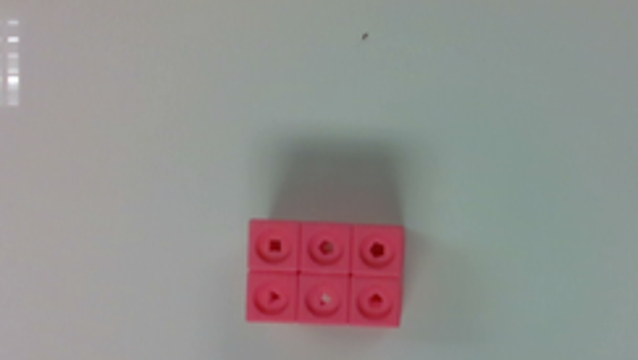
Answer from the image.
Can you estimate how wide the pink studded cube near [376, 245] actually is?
approx. 0.019 meters
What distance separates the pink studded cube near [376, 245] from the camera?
approx. 0.308 meters
